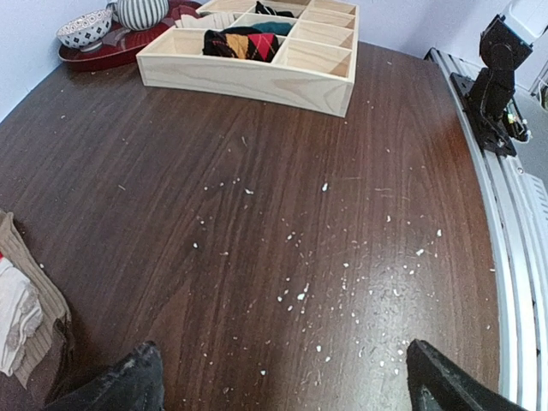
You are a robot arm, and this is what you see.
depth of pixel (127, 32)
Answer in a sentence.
It's 17.6 inches away.
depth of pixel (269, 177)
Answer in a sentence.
It's 10.3 inches away.
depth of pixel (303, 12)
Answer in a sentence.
It's 15.7 inches away.
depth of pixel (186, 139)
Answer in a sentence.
It's 11.1 inches away.
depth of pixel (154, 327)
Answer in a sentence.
It's 7.2 inches away.
